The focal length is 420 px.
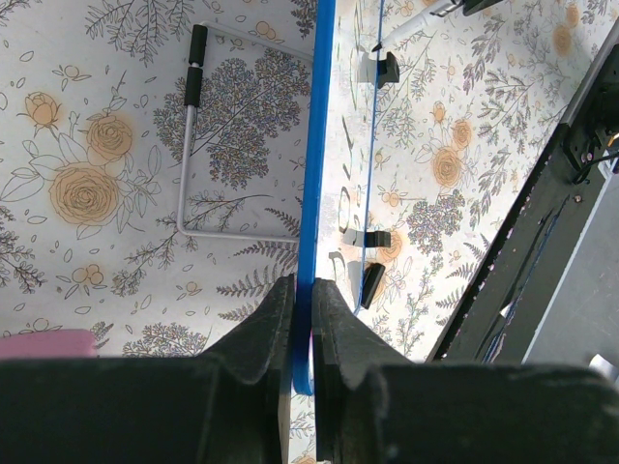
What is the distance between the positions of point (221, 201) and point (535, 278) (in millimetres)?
401

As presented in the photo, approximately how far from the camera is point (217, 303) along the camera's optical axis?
311 millimetres

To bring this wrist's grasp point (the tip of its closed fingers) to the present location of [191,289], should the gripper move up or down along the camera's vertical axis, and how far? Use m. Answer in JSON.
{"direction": "down", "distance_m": 0.021}

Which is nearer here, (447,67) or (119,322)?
(119,322)

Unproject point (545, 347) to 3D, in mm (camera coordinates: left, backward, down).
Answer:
(-301, -520, 147)

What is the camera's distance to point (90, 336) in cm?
27.0

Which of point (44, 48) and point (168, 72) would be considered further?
point (168, 72)

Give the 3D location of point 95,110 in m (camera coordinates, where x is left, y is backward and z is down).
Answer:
(0.137, -0.266, -0.078)

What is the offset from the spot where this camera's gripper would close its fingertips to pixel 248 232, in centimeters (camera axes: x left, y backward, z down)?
(4.7, -17.1, -2.0)

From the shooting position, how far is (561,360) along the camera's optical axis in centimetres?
53.7

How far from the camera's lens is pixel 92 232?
0.268 meters

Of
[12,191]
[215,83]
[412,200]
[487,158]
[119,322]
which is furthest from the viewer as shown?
[487,158]

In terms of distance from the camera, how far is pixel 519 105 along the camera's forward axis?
1.564 ft

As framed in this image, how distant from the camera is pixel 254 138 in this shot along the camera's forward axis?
319 mm

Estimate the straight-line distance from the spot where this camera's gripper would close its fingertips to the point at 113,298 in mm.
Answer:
184

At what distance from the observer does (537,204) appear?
0.499 m

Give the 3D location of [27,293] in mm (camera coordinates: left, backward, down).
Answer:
(172, -253, 37)

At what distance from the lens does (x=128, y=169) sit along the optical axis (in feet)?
0.908

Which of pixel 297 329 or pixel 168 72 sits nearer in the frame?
pixel 297 329

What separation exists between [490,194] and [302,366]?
0.399m

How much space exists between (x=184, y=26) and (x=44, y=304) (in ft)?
0.675

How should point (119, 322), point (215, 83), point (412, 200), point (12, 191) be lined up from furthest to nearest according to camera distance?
point (412, 200) → point (215, 83) → point (119, 322) → point (12, 191)

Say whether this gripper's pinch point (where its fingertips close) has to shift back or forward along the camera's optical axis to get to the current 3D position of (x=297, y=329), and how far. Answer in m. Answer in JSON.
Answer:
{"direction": "back", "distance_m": 0.032}

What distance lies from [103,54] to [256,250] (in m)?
0.168

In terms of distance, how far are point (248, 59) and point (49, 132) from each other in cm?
14.5

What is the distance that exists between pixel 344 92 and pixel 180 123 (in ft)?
0.527

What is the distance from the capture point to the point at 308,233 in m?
0.135
